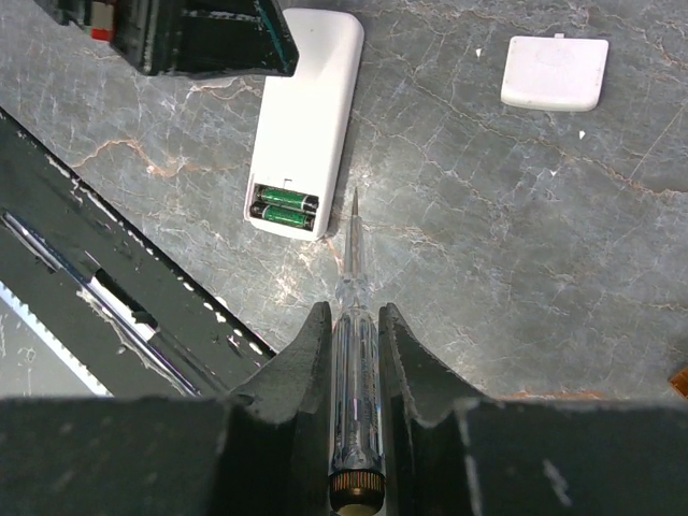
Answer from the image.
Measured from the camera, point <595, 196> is 9.4 inches away.
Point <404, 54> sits 10.6 inches from the camera.
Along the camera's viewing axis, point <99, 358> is 14.4 inches out.
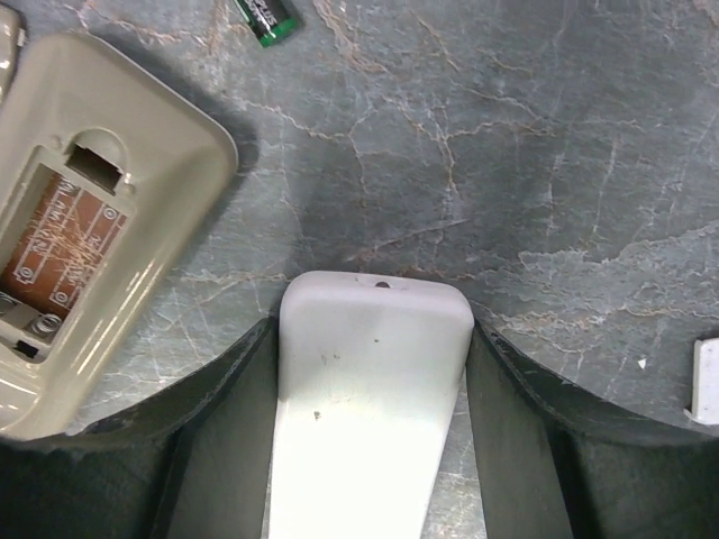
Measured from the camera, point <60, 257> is 5.2 inches away.
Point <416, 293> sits 5.1 inches from the camera.
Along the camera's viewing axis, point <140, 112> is 4.3 inches out.
